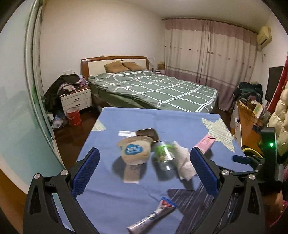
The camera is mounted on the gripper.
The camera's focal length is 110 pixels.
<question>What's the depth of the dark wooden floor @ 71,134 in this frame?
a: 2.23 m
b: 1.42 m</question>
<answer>b</answer>
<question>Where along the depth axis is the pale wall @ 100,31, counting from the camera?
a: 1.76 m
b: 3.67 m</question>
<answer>a</answer>
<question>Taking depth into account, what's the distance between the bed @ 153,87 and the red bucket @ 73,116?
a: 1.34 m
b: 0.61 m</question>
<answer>a</answer>
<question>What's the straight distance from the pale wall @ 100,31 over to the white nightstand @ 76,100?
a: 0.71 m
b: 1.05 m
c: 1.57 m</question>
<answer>c</answer>
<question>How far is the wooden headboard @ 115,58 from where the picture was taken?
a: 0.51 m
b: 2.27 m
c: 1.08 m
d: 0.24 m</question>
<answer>b</answer>
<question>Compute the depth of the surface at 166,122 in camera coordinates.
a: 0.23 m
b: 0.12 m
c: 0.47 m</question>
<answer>c</answer>
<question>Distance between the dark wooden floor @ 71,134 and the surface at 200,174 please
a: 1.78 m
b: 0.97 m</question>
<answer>a</answer>
